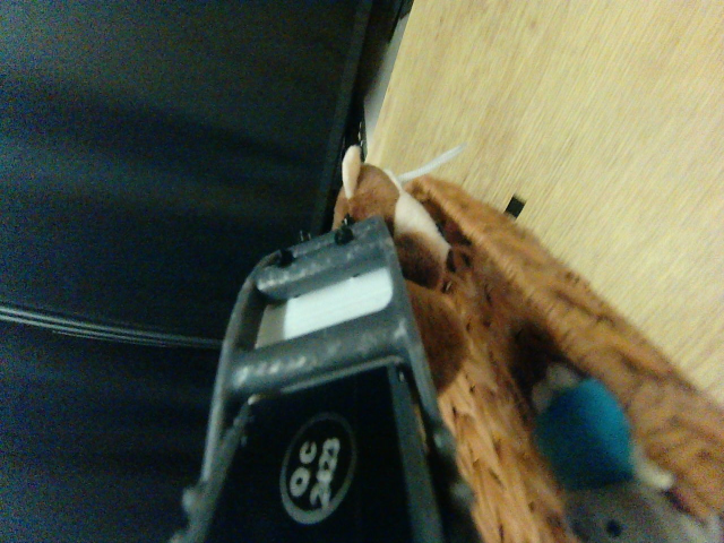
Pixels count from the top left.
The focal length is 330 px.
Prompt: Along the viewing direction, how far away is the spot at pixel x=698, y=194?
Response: Roughly 12.3 centimetres from the viewpoint.

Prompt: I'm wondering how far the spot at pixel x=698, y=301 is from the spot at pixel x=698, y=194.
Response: 4.2 centimetres

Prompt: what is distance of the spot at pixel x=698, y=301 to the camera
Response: Roughly 11.8 centimetres.

